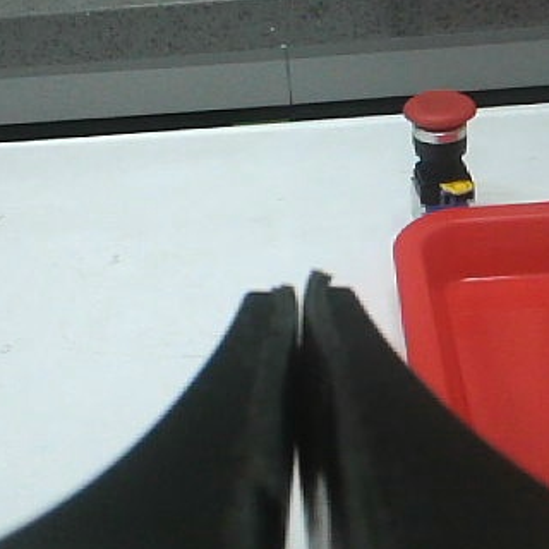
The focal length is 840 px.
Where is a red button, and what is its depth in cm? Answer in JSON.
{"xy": [438, 110], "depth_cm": 44.4}
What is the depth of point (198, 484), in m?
0.066
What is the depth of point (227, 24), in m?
0.588
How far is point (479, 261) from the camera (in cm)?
42.6
